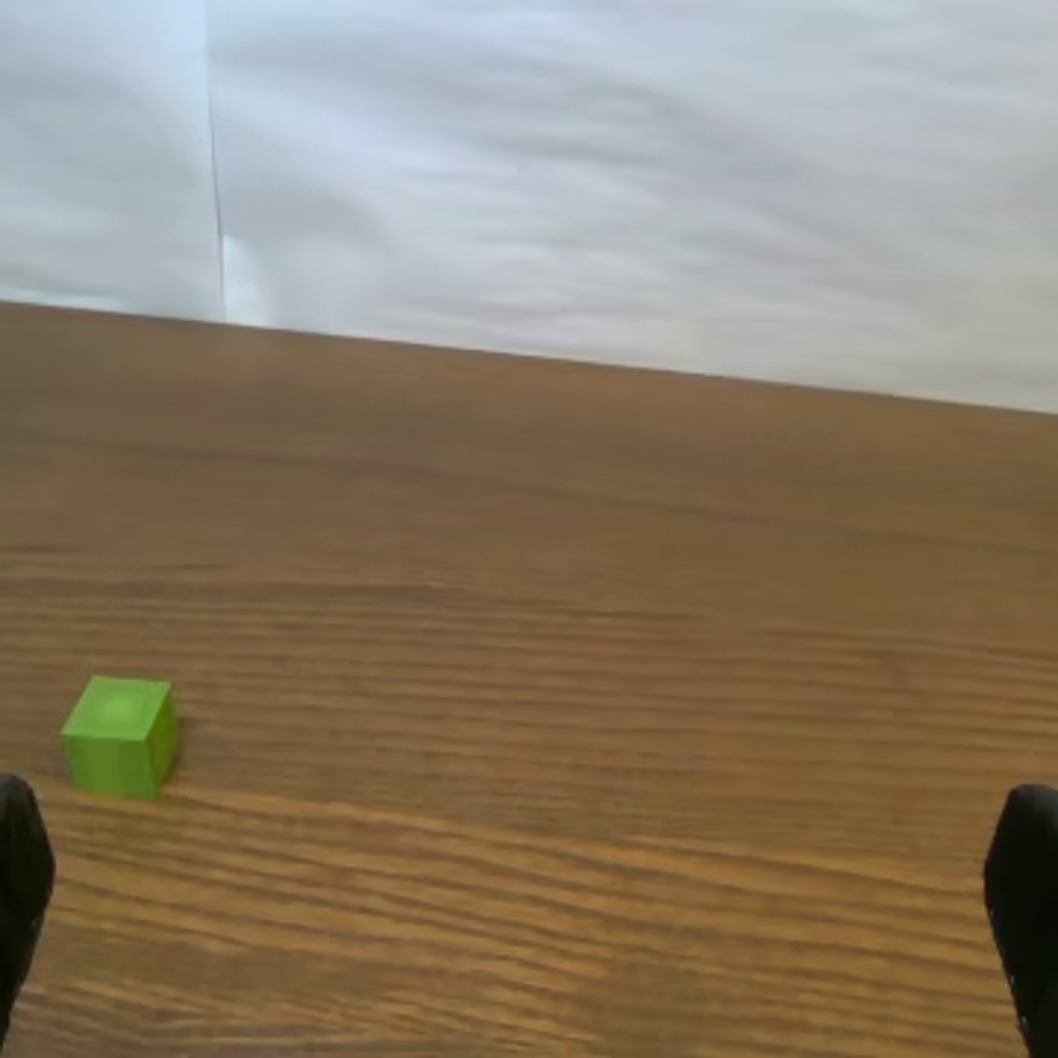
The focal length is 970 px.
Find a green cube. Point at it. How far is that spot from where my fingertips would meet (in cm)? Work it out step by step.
Where the fingertips would meet: pixel (515, 834), depth ≈ 9.9 cm
Green cube: pixel (121, 724), depth ≈ 30.3 cm
Forward = object depth − fingertip depth = 30.3 − 9.9 = 20.4 cm
Right of the fingertips ≈ -12.4 cm
Down from the fingertips ≈ 2.8 cm
Straight-line distance = √(forward² + right² + down²) = √(20.4² + (-12.4)² + 2.8²) = 24.0 cm
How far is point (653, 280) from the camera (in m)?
0.600
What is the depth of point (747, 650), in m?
0.397
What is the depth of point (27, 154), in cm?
58.6
